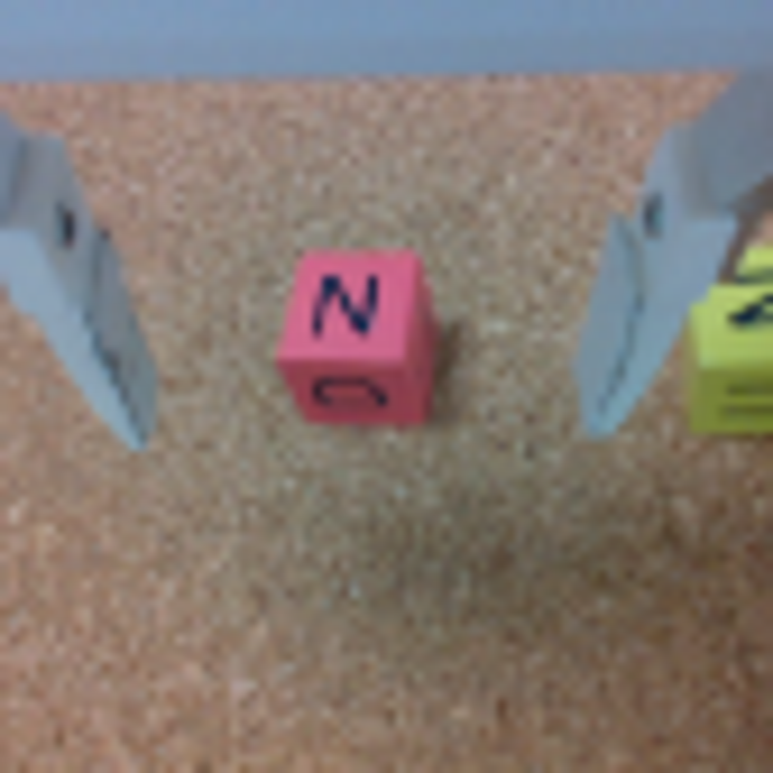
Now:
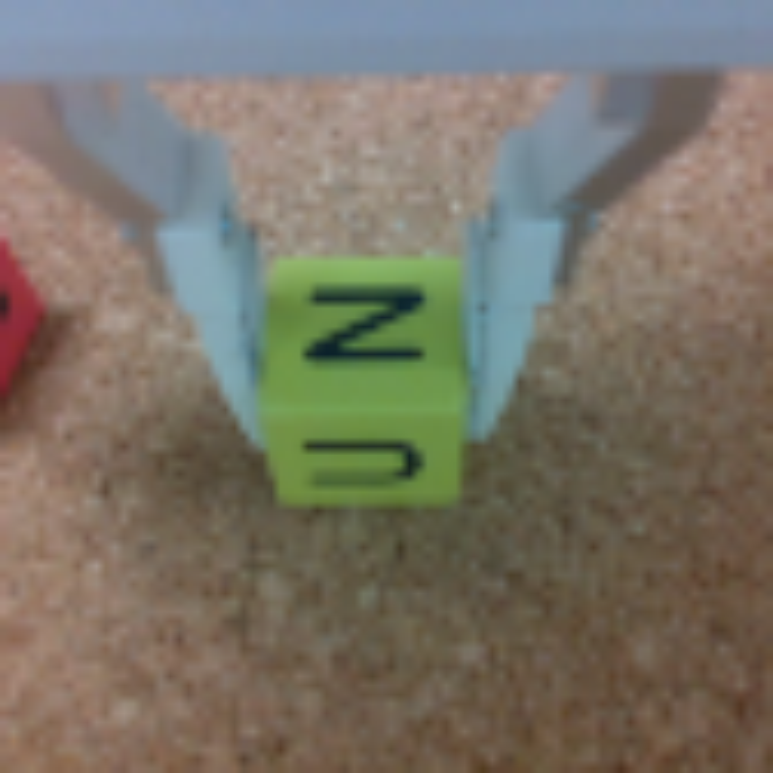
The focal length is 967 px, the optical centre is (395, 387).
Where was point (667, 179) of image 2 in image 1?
out of view
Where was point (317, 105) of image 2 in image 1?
[598, 136]
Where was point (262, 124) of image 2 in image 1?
[557, 157]
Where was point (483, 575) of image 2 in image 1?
out of view
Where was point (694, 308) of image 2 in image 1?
out of view
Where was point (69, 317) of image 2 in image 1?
[457, 327]
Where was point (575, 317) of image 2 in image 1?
out of view
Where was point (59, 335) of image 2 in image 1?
[454, 342]
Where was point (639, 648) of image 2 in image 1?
out of view
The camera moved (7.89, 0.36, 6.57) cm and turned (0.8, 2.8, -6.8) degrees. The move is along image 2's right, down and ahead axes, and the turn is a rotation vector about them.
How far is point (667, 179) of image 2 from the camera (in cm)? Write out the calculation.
Same point in image 1: out of view, so can't triangulate
Depth ≈ 22.8 cm
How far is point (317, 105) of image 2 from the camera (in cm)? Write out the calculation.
Same point in image 1: (598, 136)
Lens distortion: small
Corrected for the turn = (598, 136) rotated by (-0.8, -2.8, 6.8) degrees = (576, 175)
Shift in x = 576 - 317 = 259 px
Pixels from centre = 576 - 395 = 181 px
Depth = (focal length · move right - pixels from centre · move ahead) / shift = (967 · 7.89 - 181 · 6.57) / 259 = (7629.63 - 1189.17) / 259 = 6440.46 / 259 = 24.9 cm
